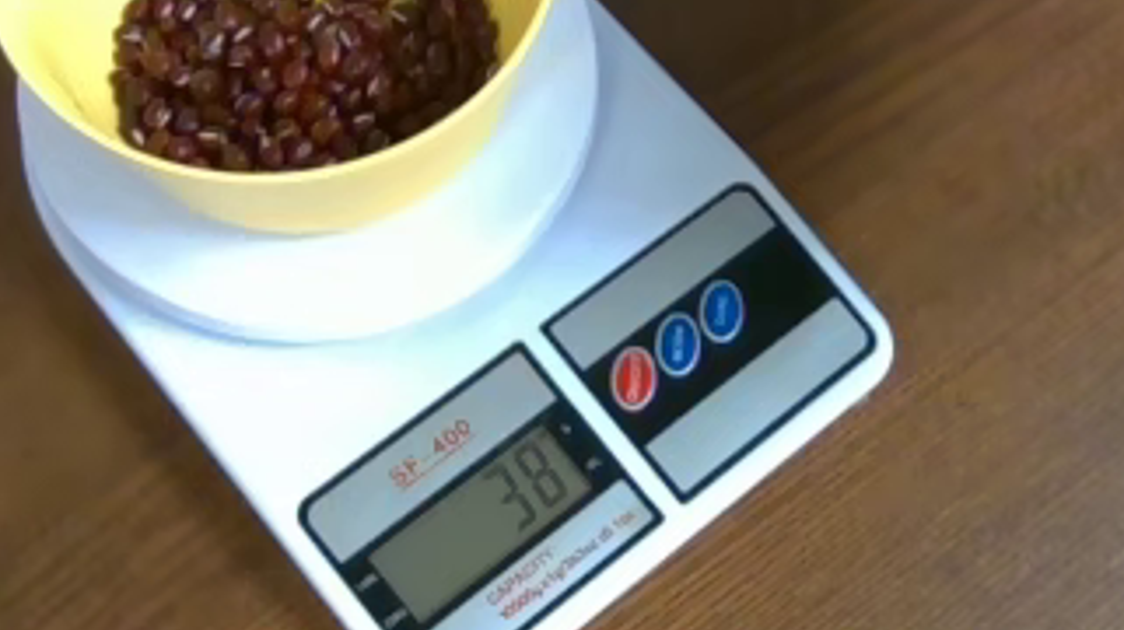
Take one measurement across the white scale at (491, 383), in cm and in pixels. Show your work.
Real size ≈ 15.0 cm
Edge pixels: (205, 438), (661, 72)
Apparent size = √((661 - 205)² + (438 - 72)²) = 585 px
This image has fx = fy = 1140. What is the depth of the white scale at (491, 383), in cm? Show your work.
Distance from the camera = focal length × real size / apparent size = 1140 × 15.0 / 585 = 29.2 cm
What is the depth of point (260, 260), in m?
0.264
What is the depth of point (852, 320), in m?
0.289
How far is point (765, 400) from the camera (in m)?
0.283
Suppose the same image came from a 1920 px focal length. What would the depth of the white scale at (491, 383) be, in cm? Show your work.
Distance from the camera = focal length × real size / apparent size = 1920 × 15.0 / 585 = 49.2 cm
